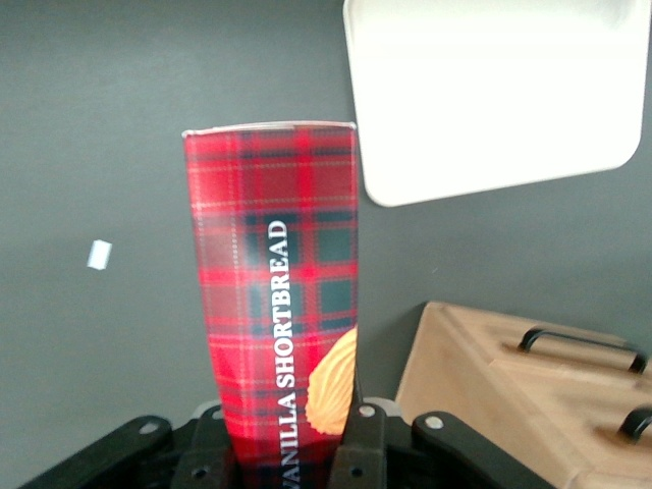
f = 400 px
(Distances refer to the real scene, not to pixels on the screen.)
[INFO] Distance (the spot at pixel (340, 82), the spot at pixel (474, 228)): 10.5 inches.
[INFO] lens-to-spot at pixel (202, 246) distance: 3.7 inches.
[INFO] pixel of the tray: (490, 91)
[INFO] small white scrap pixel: (99, 254)
